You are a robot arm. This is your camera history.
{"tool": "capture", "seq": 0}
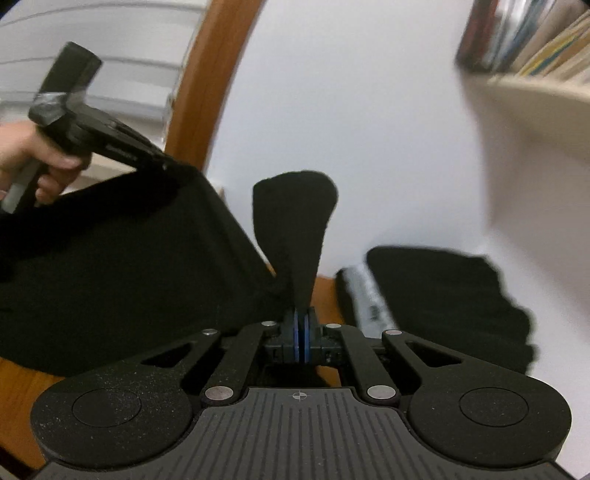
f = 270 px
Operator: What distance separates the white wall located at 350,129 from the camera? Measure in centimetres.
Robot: approximately 41 cm
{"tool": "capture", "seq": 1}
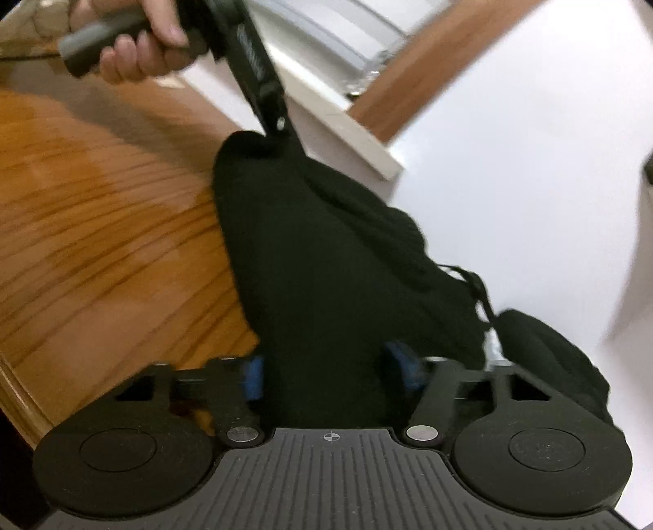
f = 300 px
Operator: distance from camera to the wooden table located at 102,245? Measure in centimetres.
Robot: approximately 13 cm
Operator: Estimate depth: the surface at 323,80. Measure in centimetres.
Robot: approximately 45 cm
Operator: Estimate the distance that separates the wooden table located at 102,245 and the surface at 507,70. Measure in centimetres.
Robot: approximately 49 cm
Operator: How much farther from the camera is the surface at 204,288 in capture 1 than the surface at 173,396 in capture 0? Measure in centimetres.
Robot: 12 cm
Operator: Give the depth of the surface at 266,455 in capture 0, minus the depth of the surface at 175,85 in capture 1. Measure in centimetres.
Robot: -32 cm
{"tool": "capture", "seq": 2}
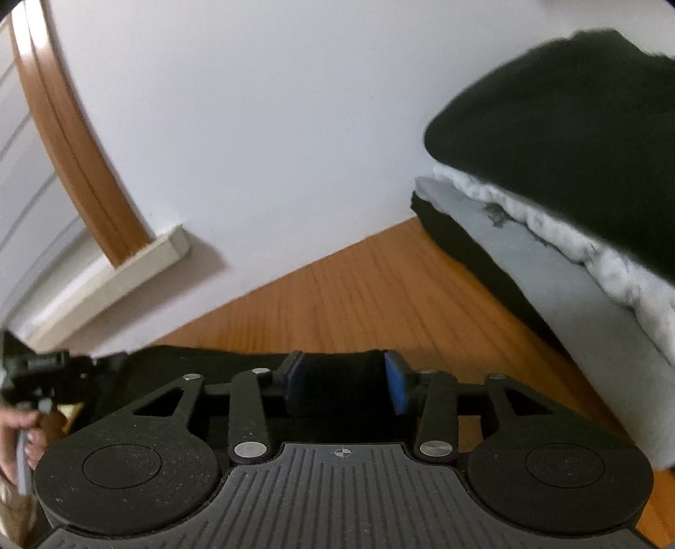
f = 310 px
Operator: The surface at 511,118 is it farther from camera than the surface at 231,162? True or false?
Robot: false
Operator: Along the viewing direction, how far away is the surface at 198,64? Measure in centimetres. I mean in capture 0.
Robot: approximately 30 cm
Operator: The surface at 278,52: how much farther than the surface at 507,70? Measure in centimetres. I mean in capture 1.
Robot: approximately 12 cm
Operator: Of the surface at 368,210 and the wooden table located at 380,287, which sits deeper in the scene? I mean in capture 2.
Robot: the surface at 368,210
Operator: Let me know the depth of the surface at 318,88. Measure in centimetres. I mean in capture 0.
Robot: approximately 37 cm
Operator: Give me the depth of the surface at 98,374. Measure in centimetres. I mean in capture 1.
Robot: approximately 9 cm
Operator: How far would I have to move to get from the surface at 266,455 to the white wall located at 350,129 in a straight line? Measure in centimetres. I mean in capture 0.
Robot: approximately 45 cm
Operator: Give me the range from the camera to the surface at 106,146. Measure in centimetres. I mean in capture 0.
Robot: approximately 17 cm
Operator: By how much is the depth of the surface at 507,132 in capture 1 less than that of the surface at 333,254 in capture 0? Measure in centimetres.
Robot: 16 cm
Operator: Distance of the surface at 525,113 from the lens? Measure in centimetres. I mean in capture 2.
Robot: approximately 18 cm
